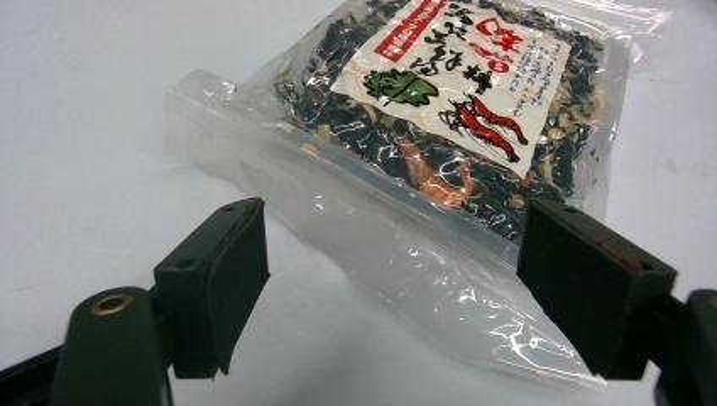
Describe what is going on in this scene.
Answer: A clear plastic bag of dried food, with dark flakes and small shrimp, lies on a plain white surface. It has a pale label with Japanese writing and drawings on it. Two black gripper fingers reach in from the left and right at the bottom of the view.
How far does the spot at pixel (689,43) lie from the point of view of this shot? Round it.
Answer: 26 centimetres.
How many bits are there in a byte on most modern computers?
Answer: Eight bits
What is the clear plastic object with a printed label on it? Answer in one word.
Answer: Bag
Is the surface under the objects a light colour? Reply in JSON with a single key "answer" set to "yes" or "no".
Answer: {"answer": "yes"}
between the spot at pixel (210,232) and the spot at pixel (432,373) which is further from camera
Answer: The spot at pixel (432,373).
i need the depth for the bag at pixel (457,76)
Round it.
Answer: 20 centimetres.
